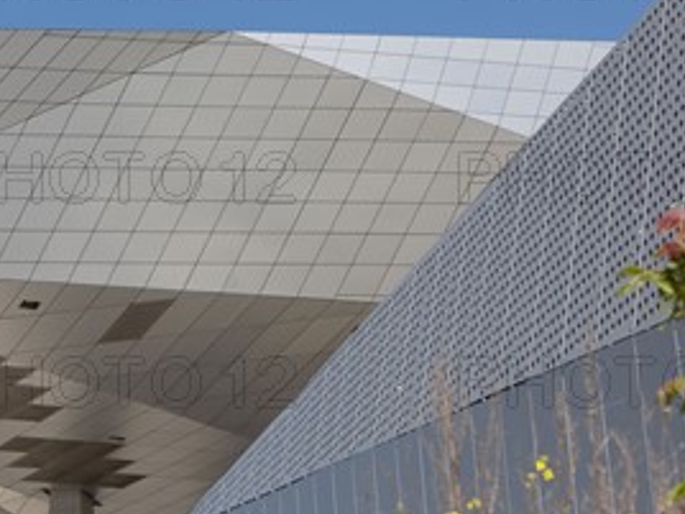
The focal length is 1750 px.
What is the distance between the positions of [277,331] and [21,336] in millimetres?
5373

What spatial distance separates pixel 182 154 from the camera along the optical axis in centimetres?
3413

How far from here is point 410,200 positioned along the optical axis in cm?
3542

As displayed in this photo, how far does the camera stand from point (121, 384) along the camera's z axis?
39241 mm

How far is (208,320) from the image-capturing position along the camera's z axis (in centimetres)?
3637

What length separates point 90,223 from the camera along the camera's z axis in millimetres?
33988

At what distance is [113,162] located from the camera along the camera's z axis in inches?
1336

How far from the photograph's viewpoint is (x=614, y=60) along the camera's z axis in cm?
1838

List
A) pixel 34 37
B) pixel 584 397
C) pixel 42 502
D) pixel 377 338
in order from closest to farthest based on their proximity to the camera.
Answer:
pixel 584 397 → pixel 377 338 → pixel 34 37 → pixel 42 502

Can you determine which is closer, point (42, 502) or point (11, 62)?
point (11, 62)

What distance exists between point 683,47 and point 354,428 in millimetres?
7407

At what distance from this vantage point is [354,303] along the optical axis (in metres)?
36.0

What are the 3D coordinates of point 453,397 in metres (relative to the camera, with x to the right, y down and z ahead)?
(1.18, 1.50, 18.89)

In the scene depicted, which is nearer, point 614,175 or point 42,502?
point 614,175

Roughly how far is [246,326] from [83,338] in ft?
11.4

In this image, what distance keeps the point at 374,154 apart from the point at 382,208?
117 centimetres

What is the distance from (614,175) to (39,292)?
1884cm

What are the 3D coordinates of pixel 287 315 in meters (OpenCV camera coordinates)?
(-1.14, 1.22, 36.38)

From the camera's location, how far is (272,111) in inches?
1343

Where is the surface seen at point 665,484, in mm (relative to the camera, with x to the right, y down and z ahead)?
(1936, 1368, 10760)

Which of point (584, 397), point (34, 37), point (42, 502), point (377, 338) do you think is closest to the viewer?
point (584, 397)

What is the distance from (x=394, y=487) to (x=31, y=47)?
16045 mm

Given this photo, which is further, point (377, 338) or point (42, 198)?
point (42, 198)
